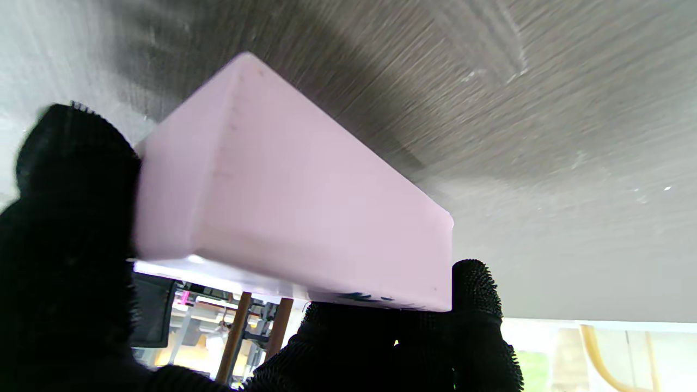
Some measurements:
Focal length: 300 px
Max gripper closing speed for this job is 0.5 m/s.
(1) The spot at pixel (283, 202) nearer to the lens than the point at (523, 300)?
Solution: yes
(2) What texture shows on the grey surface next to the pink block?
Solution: Fine brushed streaks
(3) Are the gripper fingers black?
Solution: Yes, the gripper fingers are black.
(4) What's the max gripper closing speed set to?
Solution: 0.5 m/s
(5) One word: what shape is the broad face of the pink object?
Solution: Rectangular
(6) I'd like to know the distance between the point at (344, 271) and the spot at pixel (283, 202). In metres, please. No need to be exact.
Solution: 0.02 metres
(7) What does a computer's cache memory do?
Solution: It keeps frequently used data close to the processor so it can be accessed faster.
